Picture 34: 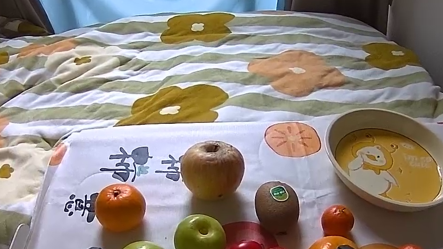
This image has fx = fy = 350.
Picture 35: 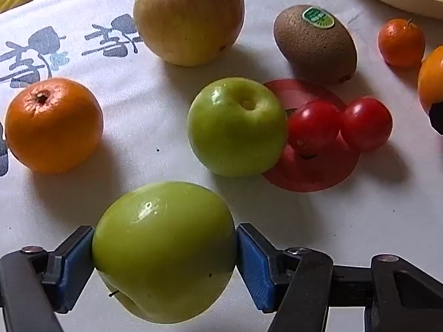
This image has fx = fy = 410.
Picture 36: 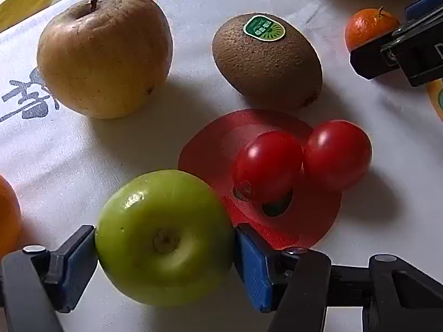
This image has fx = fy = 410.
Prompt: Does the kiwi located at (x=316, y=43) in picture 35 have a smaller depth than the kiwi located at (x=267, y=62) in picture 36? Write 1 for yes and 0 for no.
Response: 0

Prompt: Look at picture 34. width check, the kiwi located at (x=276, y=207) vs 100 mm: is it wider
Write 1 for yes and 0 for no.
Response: 0

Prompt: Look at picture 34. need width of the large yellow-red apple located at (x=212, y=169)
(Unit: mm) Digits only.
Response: 72

